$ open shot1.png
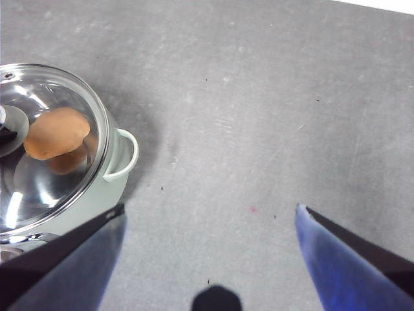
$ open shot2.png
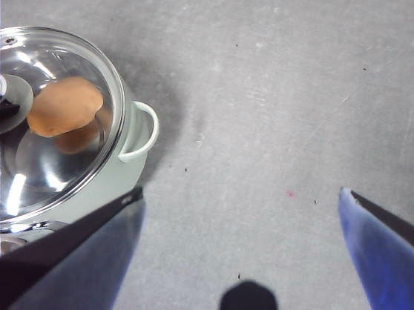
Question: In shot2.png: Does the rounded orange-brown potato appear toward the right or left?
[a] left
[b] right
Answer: [a] left

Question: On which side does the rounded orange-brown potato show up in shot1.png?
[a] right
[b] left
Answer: [b] left

